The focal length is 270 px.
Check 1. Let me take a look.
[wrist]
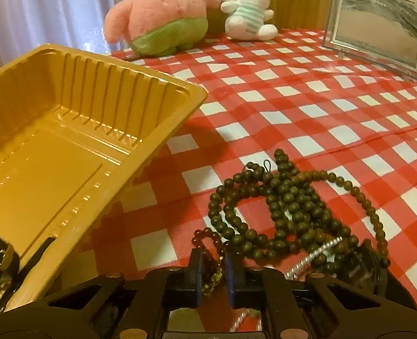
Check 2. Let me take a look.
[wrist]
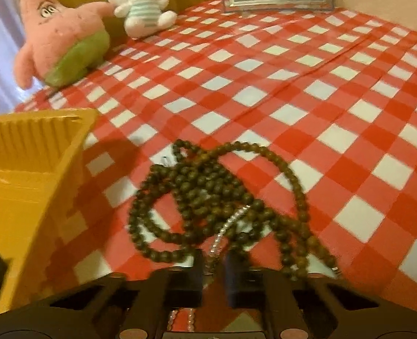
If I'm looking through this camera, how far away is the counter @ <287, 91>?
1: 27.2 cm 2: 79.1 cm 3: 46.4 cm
1

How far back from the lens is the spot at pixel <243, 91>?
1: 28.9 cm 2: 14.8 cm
1

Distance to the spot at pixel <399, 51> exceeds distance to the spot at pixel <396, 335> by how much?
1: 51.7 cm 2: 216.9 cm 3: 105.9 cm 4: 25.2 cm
4

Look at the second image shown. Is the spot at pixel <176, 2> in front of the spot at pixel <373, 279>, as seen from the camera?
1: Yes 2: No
2

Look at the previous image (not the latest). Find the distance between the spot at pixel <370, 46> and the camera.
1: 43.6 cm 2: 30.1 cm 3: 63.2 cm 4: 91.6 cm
1

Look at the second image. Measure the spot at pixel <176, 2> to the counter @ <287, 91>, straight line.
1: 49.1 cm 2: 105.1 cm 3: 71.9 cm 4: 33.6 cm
1

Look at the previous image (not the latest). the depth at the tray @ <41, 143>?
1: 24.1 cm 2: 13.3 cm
1

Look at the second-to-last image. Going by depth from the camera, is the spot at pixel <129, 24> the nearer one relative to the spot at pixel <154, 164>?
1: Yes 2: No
2

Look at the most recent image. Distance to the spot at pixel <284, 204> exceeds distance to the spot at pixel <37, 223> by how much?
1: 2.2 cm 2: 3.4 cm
2

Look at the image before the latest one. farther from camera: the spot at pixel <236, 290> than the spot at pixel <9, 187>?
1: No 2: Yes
1

